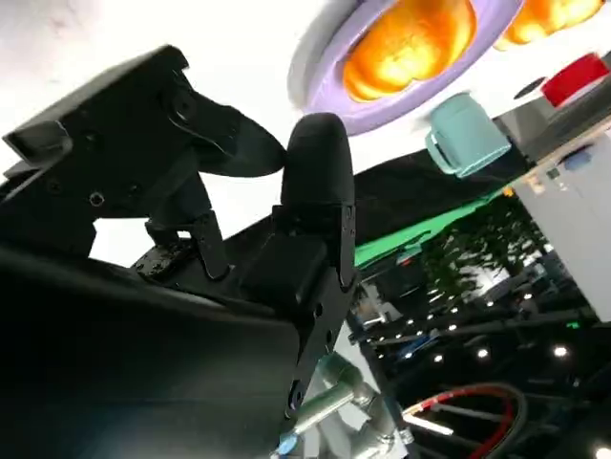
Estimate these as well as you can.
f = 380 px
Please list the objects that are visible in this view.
Black gripper, bread, purple plate, teal mug, red object
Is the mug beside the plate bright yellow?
No, it is light teal.
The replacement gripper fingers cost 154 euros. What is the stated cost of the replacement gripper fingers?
154 euros
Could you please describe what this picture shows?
A black robotic gripper is held over a white surface near golden bread on a purple plate and a teal mug, with a dark, spotlit interior in the background.
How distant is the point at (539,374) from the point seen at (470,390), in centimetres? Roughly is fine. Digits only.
77
